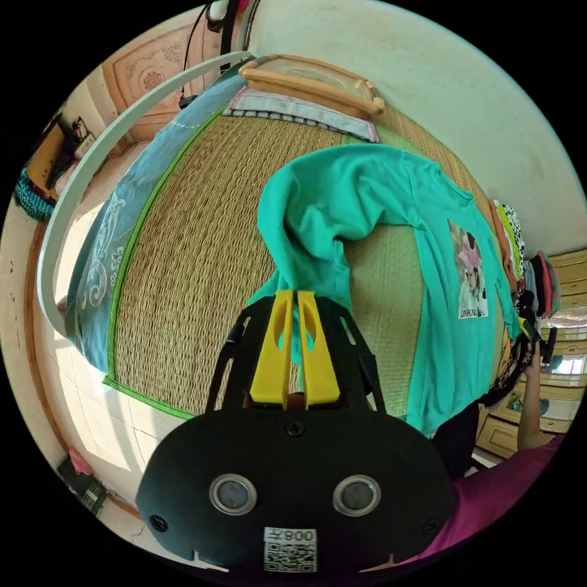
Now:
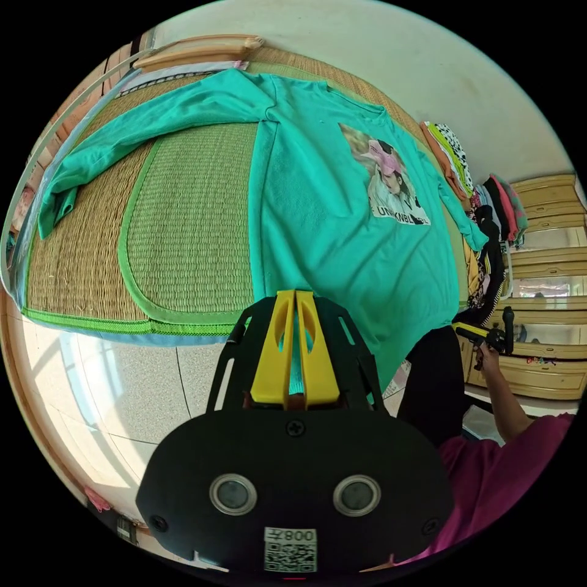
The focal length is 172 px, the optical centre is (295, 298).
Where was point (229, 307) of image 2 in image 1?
hidden
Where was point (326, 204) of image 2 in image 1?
[438, 324]
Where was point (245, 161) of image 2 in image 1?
[399, 285]
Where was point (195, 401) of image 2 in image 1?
hidden
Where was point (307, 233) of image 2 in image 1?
[425, 350]
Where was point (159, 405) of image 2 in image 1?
hidden
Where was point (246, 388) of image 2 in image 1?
on the gripper
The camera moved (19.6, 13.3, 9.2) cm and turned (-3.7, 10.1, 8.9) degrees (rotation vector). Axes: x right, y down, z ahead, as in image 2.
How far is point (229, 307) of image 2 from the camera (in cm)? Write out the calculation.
Same point in image 1: hidden, so can't triangulate
Estimated depth ≈ 18.5 cm
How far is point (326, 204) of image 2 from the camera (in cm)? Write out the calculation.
Same point in image 1: (438, 324)
Lens distortion: too large to triangulate
Estimated depth ≈ 23.5 cm
